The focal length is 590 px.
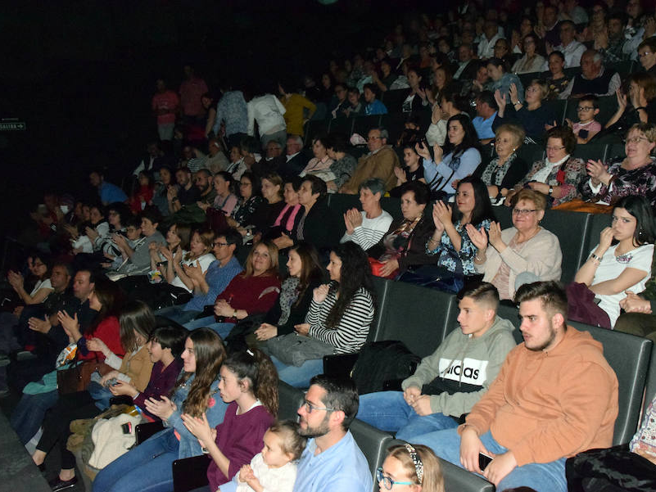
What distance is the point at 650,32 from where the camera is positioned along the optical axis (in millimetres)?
5375

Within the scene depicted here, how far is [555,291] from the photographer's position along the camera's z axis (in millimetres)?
2086

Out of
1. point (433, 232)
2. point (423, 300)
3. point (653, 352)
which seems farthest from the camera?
point (433, 232)

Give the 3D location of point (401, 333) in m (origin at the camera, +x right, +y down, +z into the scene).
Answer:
(0.38, 0.46, 3.06)

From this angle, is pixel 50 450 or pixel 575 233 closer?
pixel 575 233

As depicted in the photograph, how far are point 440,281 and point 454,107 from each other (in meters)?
2.38

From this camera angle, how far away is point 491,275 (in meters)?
3.09

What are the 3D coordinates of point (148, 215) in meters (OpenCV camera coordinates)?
(-1.74, -0.29, 5.76)

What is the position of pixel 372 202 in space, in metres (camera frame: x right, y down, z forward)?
(0.31, -0.31, 4.19)

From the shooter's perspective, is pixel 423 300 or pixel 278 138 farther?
pixel 278 138

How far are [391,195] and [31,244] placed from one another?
220 inches

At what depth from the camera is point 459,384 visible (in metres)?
2.45

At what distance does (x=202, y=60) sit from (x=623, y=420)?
935 cm

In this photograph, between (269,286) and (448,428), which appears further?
(269,286)

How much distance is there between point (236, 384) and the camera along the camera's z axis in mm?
2483

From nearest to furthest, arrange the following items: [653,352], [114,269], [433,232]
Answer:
[653,352] < [433,232] < [114,269]

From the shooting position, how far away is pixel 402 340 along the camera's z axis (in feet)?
10.0

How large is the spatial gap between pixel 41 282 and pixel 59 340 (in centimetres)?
131

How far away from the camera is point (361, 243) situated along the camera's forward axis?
163 inches

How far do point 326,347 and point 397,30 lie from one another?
7044 mm

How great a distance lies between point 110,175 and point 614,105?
7.58m

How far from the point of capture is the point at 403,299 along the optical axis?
3.09 meters

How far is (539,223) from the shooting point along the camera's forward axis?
3.35m
